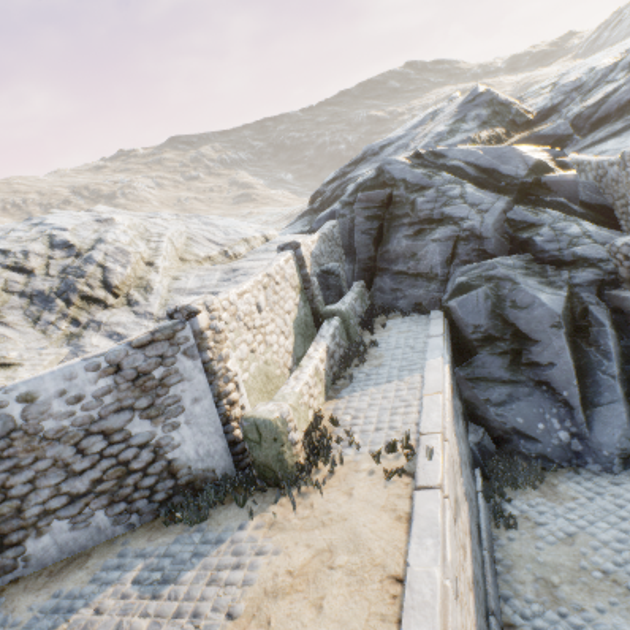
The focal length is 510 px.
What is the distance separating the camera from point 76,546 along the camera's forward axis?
828 cm

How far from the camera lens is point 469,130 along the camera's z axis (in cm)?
2056

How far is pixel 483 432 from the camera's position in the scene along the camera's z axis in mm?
13723

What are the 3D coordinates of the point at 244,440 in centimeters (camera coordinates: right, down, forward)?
(-122, 205, 869)

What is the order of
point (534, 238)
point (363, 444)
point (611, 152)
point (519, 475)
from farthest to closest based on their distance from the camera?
point (611, 152), point (534, 238), point (519, 475), point (363, 444)

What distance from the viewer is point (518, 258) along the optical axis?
1403 centimetres

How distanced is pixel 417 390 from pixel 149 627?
6313 millimetres

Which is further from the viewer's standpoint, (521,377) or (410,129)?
(410,129)

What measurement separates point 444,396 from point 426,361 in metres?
1.54

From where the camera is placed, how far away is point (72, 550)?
8.27 metres

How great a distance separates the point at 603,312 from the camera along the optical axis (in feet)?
42.8

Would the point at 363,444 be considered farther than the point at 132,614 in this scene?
Yes

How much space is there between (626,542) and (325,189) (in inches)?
838

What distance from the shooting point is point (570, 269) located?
13.6 meters

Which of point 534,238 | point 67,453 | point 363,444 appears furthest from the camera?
point 534,238

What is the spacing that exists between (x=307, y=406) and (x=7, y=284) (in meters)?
10.7

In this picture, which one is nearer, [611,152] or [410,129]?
[611,152]

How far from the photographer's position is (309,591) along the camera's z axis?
21.1ft

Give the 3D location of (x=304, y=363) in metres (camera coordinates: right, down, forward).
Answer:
(-0.27, 0.99, 11.31)

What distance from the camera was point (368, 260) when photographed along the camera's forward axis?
17593mm

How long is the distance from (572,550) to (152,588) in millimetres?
7754

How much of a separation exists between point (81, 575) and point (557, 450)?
10.4m

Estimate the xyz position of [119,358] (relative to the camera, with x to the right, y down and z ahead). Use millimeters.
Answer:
(-3184, 678, 8067)
